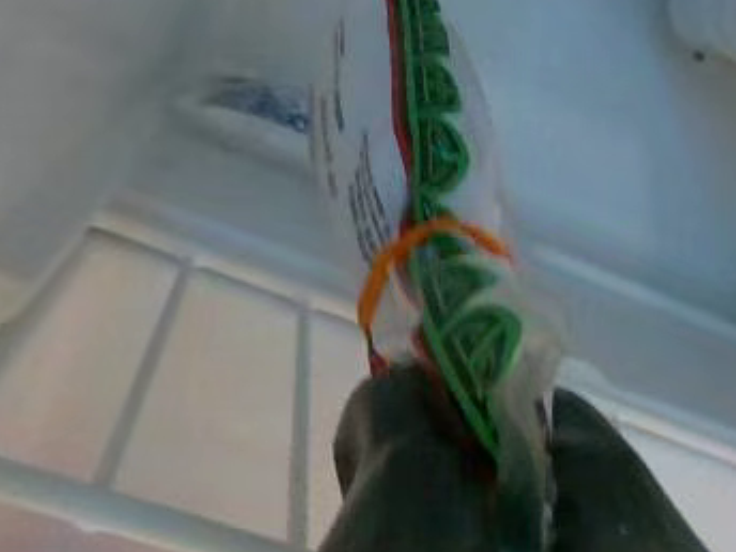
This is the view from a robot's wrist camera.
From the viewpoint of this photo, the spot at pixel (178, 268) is 8.5 in away.
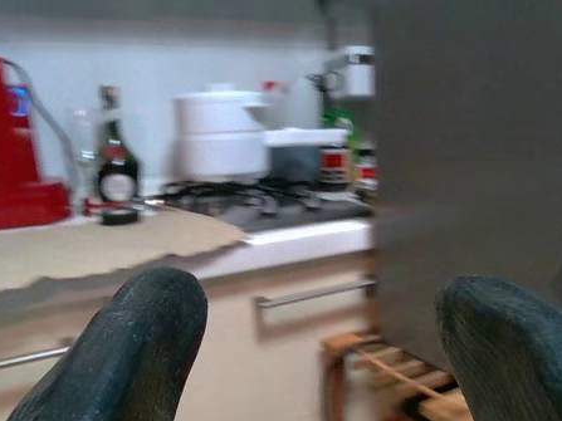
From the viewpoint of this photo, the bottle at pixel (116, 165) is 40.0 in away.
